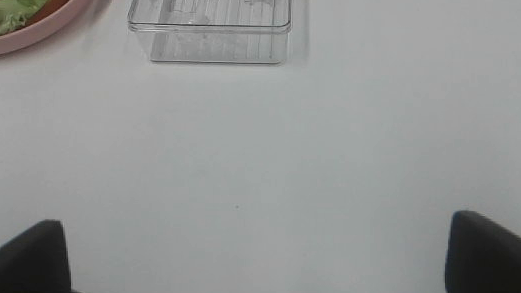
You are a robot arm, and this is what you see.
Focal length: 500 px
Question: You're looking through the wrist camera. How would you move to aim straight at the lettuce (centimetres)? Roughly is fine. Number only. Use signs: + is right and up.
Answer: -21, 0

Question: How far to go forward till I'm level with the lettuce (centimetres)? Roughly is fine. Number only.
Answer: 35

